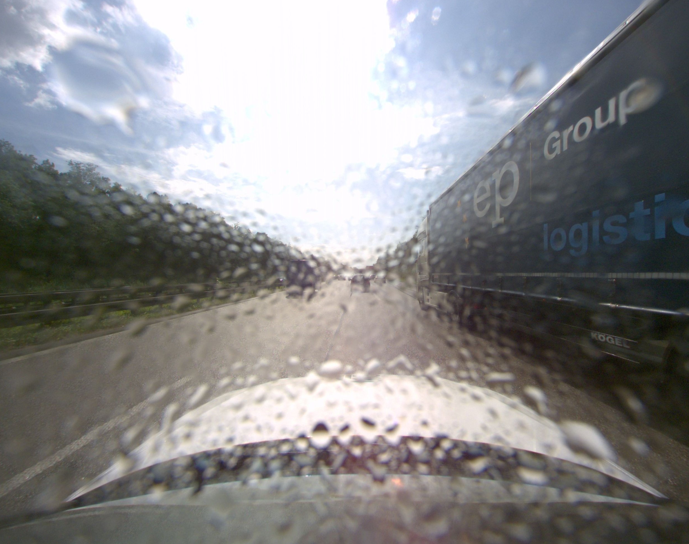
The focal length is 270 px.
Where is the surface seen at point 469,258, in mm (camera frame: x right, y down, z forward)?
(3005, -307, 6339)

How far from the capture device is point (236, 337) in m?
6.76

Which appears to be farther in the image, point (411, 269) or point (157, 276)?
point (411, 269)

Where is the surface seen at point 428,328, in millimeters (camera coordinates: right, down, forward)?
(2285, 1510, 7129)

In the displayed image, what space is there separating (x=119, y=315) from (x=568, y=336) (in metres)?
12.5

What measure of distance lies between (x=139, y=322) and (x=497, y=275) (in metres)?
10.8

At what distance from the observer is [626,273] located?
2.55 meters

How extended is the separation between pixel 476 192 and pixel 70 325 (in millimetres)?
10912

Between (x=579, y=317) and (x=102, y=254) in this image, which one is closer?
(x=579, y=317)

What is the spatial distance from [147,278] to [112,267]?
4714 mm

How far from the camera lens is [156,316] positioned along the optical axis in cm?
1019

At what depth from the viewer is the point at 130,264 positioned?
44324mm

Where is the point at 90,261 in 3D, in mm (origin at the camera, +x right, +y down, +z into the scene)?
(-36316, -1493, 40185)

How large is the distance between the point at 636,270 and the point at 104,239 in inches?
2005

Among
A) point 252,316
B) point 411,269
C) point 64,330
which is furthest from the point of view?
point 411,269

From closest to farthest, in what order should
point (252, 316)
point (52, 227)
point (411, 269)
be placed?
point (252, 316)
point (52, 227)
point (411, 269)

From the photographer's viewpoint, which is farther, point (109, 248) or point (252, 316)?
point (109, 248)

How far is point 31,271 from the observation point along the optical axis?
3114cm

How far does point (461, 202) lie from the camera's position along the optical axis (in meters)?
6.84

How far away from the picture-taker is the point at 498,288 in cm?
496

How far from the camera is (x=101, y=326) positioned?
8.12 m

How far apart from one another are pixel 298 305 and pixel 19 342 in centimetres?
854

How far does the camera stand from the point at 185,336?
6.83m
